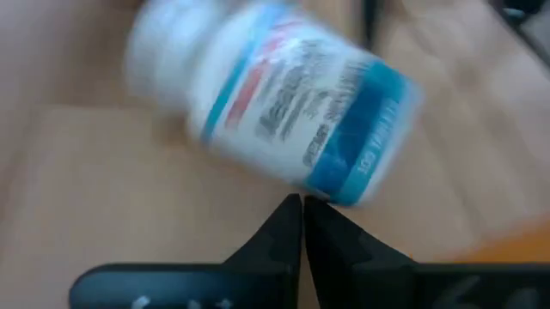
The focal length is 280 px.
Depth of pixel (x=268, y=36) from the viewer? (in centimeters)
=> 8
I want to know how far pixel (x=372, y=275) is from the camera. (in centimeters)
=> 5
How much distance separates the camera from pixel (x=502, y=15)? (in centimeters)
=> 26
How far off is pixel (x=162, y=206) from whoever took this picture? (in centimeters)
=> 10
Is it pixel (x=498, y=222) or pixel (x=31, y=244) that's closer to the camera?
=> pixel (x=31, y=244)
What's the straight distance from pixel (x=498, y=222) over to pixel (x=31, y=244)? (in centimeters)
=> 19
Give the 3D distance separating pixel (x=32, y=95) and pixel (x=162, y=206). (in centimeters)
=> 8
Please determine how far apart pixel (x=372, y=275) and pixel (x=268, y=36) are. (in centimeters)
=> 7
